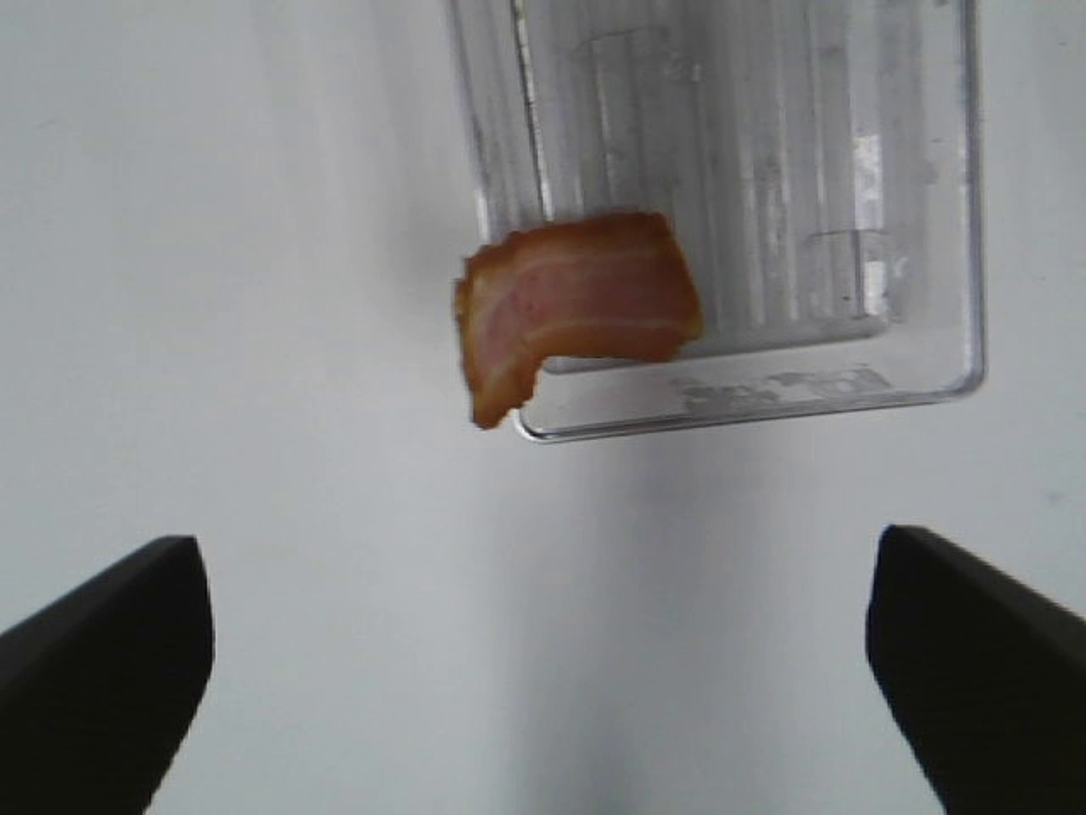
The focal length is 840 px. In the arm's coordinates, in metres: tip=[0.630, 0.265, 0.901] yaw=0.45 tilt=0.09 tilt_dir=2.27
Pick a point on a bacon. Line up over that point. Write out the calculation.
Bacon: at (601, 287)
Spot straight below the gripper: (542, 339)
Error right in the image ≈ 0.019 m
Error up in the image ≈ 0.016 m
Image right, in the arm's axes = (cos(yaw), sin(yaw)) = (cos(0.45), sin(0.45)) = (0.900, 0.435)
Image up, in the arm's axes = (-sin(yaw), cos(yaw)) = (-0.435, 0.900)
Move = error right × image right + error up × image up = 0.019 × (0.900, 0.435) + 0.016 × (-0.435, 0.900) = (0.010, 0.023) m
New position = tip + move = (0.630, 0.265) + (0.010, 0.023) = (0.640, 0.288) m
Distance to move = √(0.010² + 0.023²) = 0.025 m
Lined up to begin with (within 0.02 m)? 0.025 ≥ 0.02, so no
